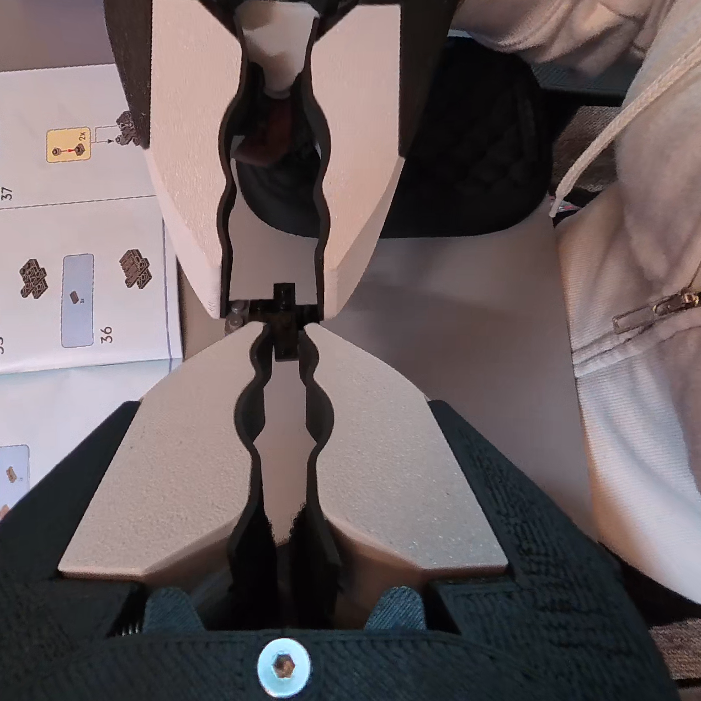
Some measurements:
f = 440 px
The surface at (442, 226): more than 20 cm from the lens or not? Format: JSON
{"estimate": true}
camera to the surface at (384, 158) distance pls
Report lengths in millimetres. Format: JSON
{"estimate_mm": 139}
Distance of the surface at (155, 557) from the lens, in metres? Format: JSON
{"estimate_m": 0.060}
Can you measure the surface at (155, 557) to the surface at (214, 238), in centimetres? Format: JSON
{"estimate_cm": 9.9}
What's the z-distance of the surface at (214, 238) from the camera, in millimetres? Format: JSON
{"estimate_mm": 134}
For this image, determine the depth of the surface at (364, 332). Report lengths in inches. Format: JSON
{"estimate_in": 10.0}
